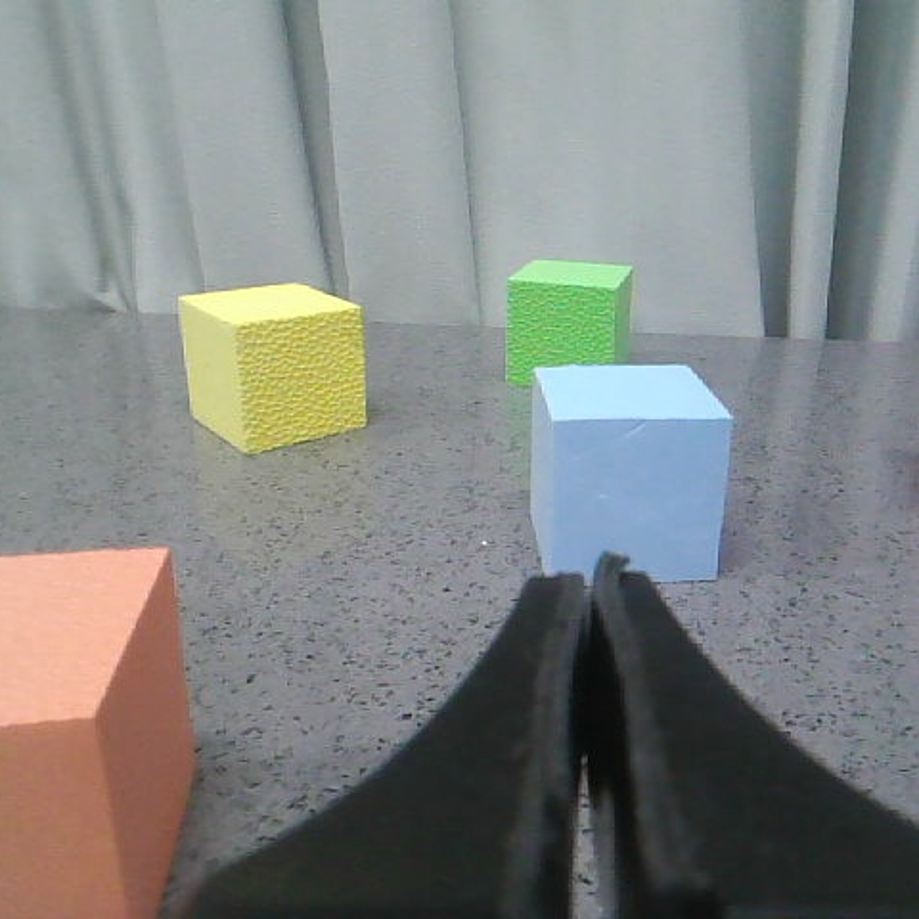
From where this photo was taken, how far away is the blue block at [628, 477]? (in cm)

The depth is 30.9 centimetres.

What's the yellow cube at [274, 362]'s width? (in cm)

Just about 8.3 centimetres.

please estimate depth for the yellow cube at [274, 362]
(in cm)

41.3 centimetres, roughly.

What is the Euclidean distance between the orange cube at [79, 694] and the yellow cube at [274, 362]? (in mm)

Looks like 267 millimetres.

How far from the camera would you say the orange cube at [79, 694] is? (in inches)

I'd estimate 6.3 inches.

